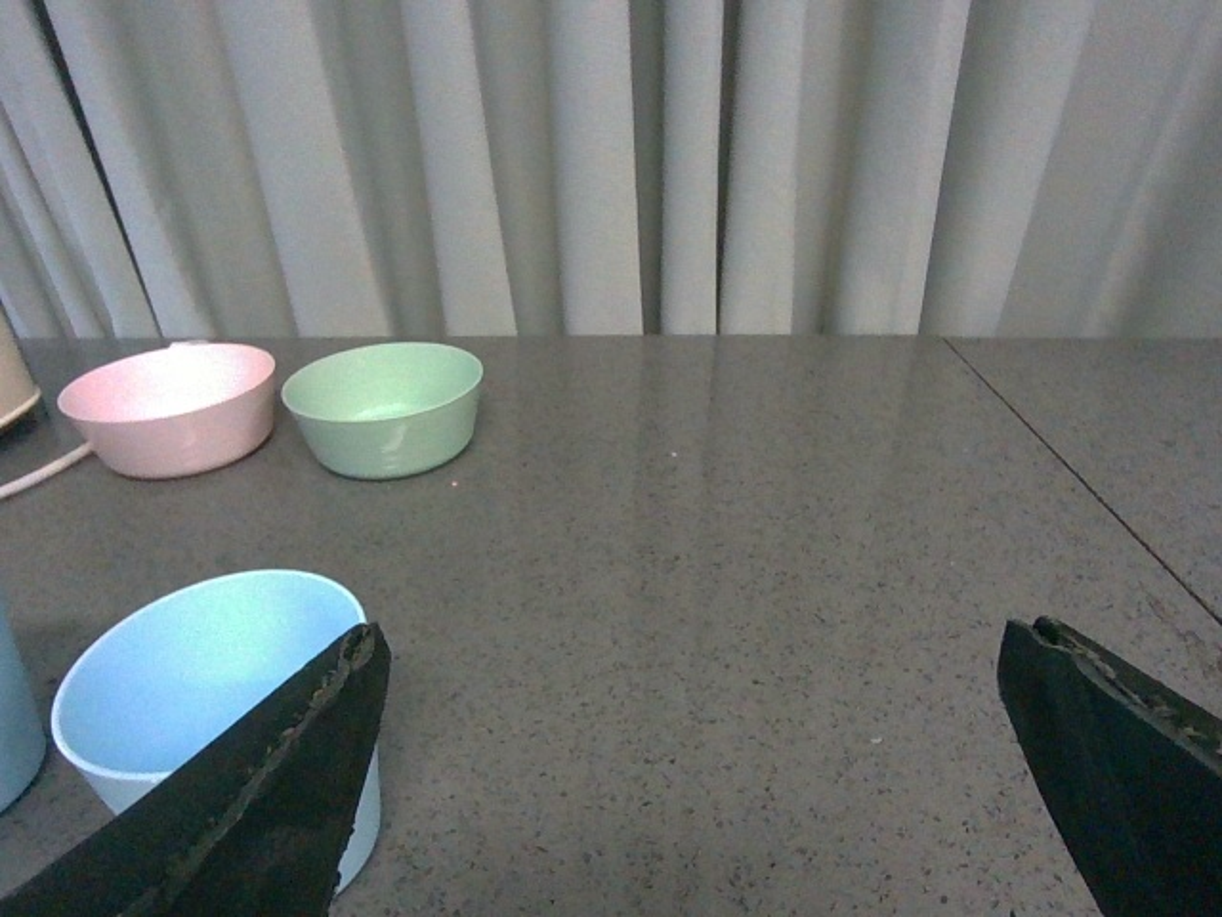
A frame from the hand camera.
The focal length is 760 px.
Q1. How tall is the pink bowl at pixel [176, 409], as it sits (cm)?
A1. 4.5 cm.

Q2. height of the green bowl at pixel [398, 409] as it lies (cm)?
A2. 4.5 cm.

